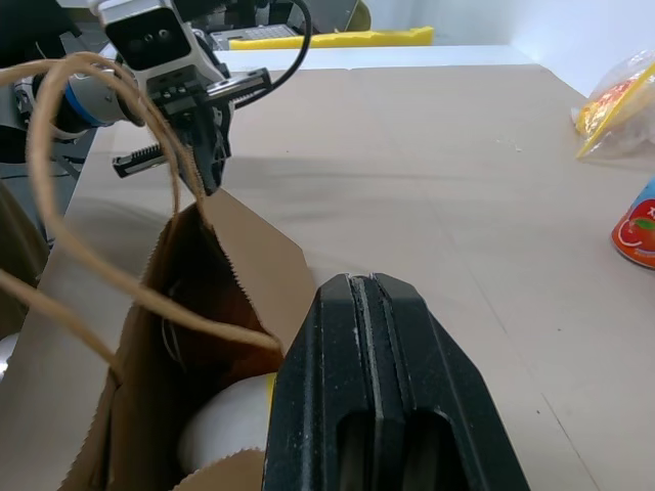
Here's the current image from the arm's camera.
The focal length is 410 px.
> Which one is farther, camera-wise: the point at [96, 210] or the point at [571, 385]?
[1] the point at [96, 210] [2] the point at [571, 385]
[1] the point at [96, 210]
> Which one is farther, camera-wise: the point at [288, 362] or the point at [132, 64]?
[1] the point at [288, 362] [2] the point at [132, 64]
[2] the point at [132, 64]
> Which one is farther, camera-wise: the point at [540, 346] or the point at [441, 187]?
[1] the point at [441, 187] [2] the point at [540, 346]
[1] the point at [441, 187]
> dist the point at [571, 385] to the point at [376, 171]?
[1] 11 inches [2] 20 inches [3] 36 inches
[1] 11 inches
